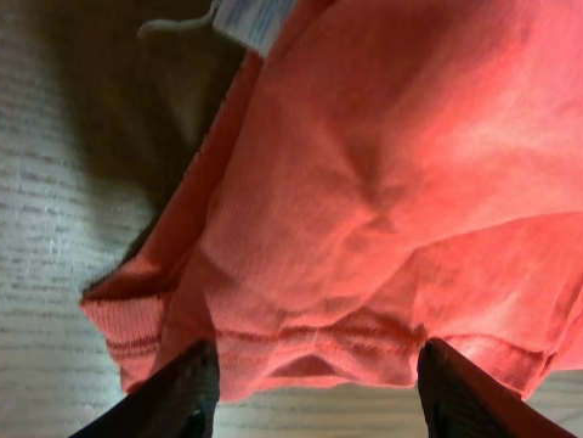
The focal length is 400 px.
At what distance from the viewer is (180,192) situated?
0.118 metres

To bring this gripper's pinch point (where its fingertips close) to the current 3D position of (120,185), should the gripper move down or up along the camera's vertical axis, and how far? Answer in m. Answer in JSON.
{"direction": "up", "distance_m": 0.043}

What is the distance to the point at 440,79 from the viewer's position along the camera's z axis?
0.334 feet

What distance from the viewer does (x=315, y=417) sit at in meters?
0.176

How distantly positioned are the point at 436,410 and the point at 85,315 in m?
0.104

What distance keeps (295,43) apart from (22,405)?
5.44 inches

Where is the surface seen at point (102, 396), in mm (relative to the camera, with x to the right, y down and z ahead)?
(-64, 60, 137)

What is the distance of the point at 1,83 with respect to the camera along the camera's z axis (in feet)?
0.317

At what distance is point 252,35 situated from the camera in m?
0.107

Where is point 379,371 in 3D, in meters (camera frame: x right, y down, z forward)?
(0.035, 0.060, 0.154)

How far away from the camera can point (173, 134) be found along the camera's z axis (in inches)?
4.42

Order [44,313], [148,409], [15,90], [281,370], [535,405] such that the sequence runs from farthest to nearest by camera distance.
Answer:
[535,405]
[281,370]
[44,313]
[15,90]
[148,409]

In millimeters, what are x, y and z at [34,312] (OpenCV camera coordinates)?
(-74, 27, 119)

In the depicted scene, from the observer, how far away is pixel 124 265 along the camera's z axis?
122 millimetres

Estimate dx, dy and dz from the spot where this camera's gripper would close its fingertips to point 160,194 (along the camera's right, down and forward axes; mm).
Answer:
(-44, -41, 23)

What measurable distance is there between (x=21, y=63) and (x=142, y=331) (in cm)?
8.0

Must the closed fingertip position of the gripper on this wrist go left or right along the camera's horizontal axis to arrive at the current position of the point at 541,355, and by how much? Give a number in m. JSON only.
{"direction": "right", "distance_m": 0.123}

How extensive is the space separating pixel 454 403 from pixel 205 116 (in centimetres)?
9.3

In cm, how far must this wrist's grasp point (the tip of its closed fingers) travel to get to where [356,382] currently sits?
7.8

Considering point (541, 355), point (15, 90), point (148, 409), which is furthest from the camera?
point (541, 355)

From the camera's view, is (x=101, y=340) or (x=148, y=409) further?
(x=101, y=340)

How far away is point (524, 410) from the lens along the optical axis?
0.192 ft

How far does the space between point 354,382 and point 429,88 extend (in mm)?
121

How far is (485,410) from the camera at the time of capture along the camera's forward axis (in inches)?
2.32

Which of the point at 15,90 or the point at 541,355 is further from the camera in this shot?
the point at 541,355

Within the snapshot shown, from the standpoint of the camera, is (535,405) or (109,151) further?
(535,405)

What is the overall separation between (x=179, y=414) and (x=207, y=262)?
0.175 feet
